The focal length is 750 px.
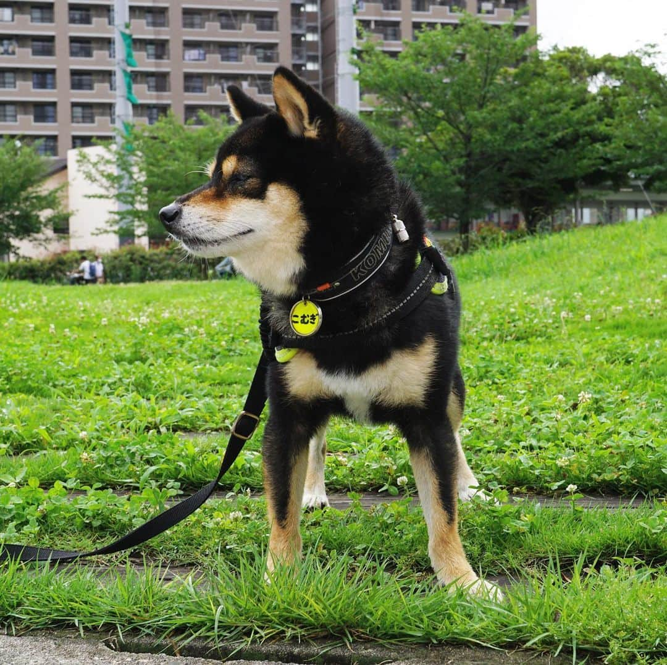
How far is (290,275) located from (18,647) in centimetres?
148

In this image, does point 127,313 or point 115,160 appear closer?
point 127,313

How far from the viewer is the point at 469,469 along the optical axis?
12.1 feet

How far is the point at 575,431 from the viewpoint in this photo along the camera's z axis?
429cm

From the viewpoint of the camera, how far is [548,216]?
2727cm

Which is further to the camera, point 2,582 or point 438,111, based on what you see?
point 438,111

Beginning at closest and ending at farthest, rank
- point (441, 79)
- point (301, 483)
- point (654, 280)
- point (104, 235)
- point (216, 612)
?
point (216, 612) → point (301, 483) → point (654, 280) → point (441, 79) → point (104, 235)

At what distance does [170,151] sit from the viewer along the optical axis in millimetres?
32281

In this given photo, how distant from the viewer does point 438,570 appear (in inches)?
104

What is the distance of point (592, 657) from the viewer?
6.71 ft

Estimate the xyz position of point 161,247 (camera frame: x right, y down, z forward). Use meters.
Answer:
(-7.72, -3.83, 33.62)

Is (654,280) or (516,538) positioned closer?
(516,538)

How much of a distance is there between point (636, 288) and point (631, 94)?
21.2 meters

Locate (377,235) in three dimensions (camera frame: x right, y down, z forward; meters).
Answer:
(0.16, -0.35, 2.73)

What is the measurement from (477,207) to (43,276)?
815 inches

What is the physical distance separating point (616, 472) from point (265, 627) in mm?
2098

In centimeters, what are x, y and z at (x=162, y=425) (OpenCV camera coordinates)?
(-113, 61, 493)

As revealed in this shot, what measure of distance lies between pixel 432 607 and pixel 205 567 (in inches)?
37.2

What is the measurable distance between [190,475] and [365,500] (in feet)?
3.06

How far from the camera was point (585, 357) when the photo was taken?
630 cm

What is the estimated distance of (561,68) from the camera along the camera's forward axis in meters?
28.3

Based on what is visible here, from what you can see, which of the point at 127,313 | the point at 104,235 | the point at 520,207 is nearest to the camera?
the point at 127,313

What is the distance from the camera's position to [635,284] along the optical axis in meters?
9.34
